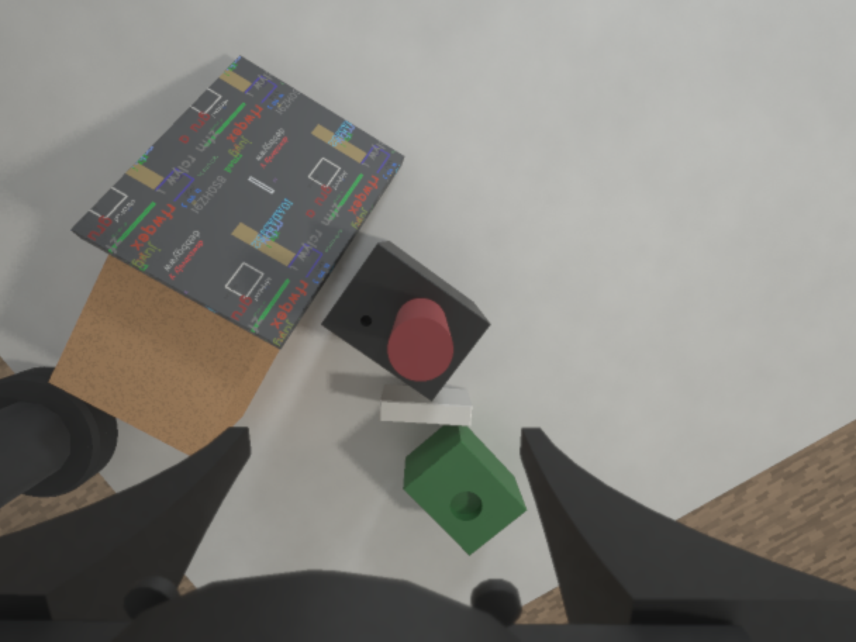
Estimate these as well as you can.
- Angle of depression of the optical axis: 78°
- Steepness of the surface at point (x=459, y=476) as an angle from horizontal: 0°
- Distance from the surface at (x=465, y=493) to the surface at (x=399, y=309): 5.6 in
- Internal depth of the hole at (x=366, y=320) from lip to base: 0.4 in
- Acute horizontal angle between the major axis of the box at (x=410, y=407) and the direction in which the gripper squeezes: 4°
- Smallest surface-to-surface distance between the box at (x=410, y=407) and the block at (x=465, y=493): 0.2 in
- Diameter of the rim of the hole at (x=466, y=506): 0.8 in
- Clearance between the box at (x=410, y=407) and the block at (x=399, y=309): 0.7 in
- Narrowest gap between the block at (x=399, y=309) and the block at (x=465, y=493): 1.7 in
